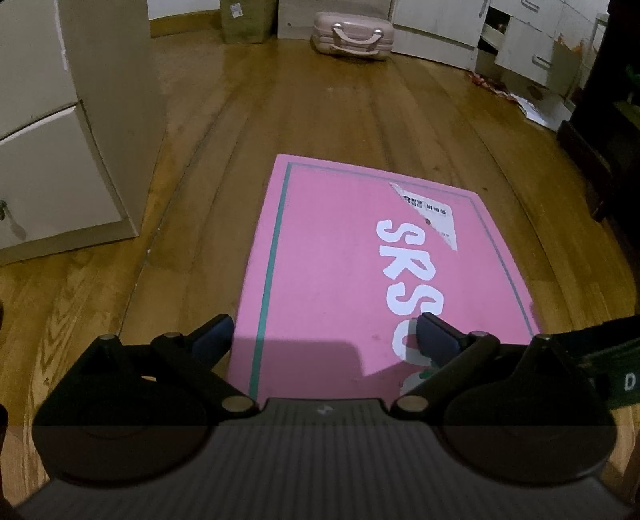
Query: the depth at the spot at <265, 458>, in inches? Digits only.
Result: 1.8
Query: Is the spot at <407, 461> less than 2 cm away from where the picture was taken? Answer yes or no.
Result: no
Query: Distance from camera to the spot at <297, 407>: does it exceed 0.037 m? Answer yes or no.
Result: yes
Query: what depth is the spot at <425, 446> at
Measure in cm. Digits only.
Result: 4.9
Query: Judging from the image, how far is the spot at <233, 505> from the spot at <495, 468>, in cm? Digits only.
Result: 4.7
